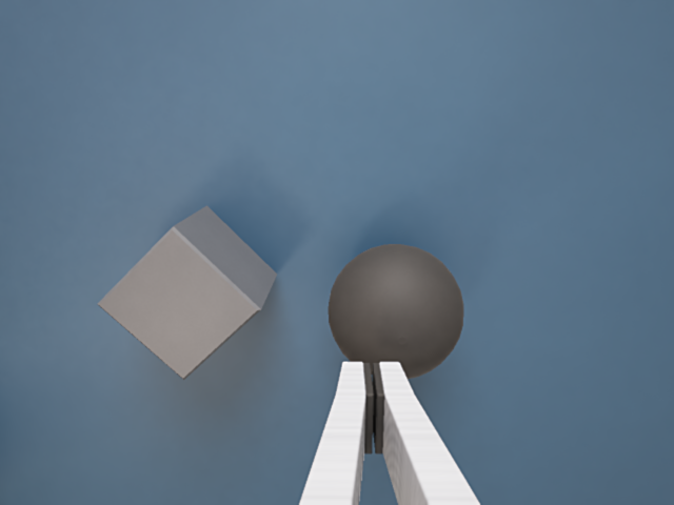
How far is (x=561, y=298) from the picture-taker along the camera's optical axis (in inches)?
8.93

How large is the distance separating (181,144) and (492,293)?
0.526 feet

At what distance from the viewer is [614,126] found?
205mm

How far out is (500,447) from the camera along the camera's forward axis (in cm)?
25.0

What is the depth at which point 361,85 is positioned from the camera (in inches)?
7.98

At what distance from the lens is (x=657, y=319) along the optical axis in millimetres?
229

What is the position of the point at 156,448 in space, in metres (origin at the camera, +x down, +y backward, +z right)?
(0.106, -0.256, -0.098)

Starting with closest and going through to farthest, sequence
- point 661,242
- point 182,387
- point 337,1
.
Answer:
point 337,1, point 661,242, point 182,387

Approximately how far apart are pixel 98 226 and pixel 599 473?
287 mm

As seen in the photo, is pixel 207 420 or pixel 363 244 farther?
pixel 207 420

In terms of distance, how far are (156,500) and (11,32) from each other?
24.4cm

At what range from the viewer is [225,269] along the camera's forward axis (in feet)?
0.60

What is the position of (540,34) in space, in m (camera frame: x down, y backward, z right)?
(-0.091, -0.196, 0.085)

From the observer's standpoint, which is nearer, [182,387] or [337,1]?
[337,1]

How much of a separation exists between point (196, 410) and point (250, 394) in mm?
31

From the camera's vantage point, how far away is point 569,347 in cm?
23.4

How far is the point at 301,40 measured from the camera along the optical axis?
0.20 meters
